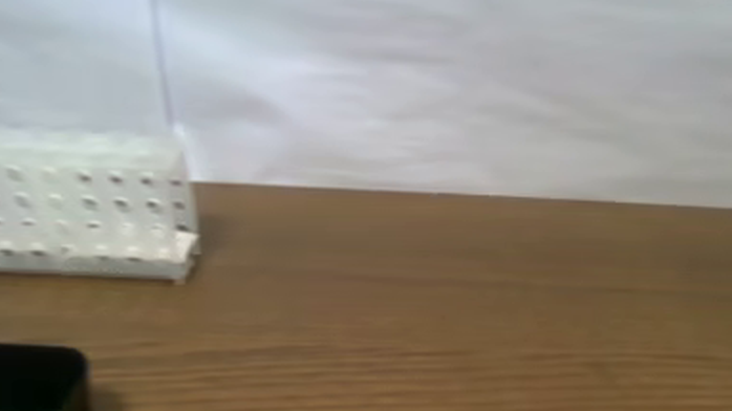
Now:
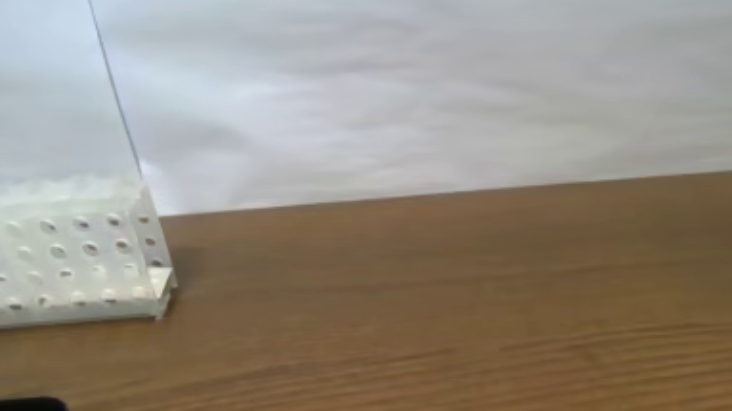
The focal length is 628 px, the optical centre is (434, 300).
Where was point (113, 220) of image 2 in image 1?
[147, 180]
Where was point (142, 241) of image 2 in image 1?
[172, 204]
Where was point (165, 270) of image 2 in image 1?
[190, 235]
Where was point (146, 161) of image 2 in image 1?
[181, 124]
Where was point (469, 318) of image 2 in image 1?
[488, 322]
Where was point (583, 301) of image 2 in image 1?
[603, 320]
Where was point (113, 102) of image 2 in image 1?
[157, 61]
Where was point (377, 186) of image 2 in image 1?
[406, 179]
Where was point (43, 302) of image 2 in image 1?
[66, 252]
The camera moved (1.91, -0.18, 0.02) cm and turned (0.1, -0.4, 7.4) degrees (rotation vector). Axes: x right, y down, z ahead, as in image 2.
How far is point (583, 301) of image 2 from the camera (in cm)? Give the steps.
In image 1: (603, 320)
Lens distortion: small
Without the rotation = (603, 320) rotated by (-0.1, 0.4, -7.4) degrees = (609, 299)
Parallax in x = 609 − 583 = 26 px
Pixels from centre = 609 − 434 = 175 px
Depth = (focal length × move right − pixels from centre × move ahead) ÷ parallax = (628 × 1.91 − 175 × 0.02) ÷ 26 = (1199.48 − 3.5) ÷ 26 = 1195.98 ÷ 26 = 46.0 cm
